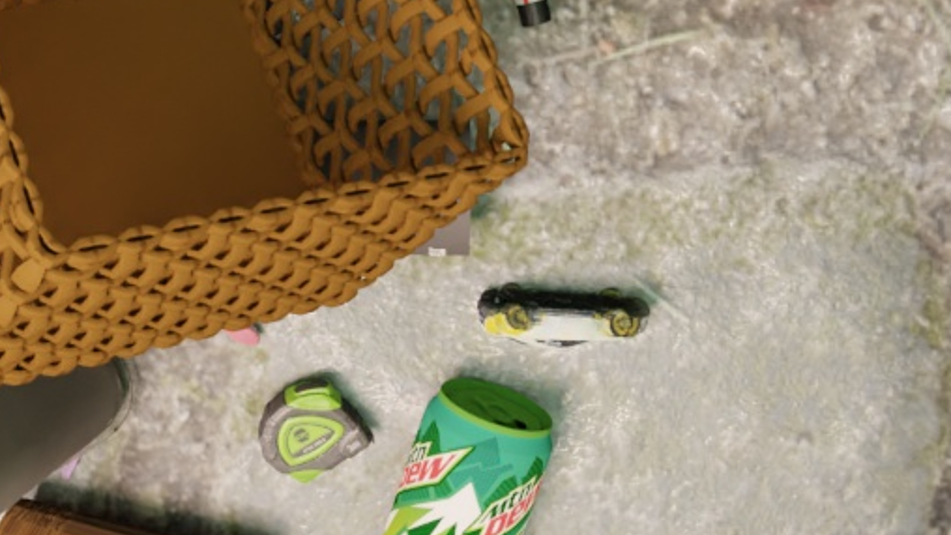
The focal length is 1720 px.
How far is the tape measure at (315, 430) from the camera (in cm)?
110.7
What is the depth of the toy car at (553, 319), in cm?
106.4
